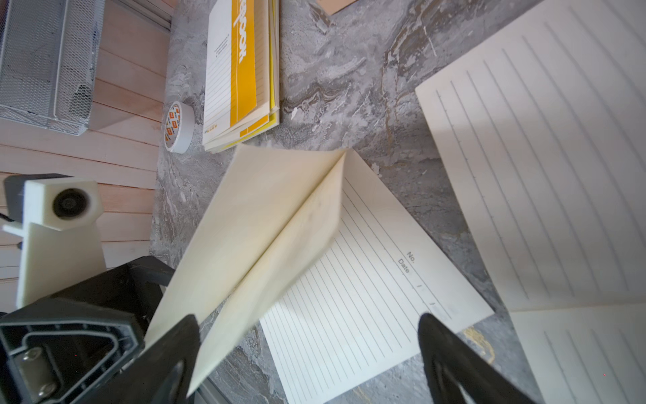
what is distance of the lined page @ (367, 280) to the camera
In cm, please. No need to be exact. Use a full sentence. The lined page @ (367, 280) is at a depth of 18 centimetres.
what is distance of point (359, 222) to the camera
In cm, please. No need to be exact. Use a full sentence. Point (359, 222) is at a depth of 19 centimetres.
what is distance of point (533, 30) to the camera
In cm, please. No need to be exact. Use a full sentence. Point (533, 30) is at a depth of 13 centimetres.
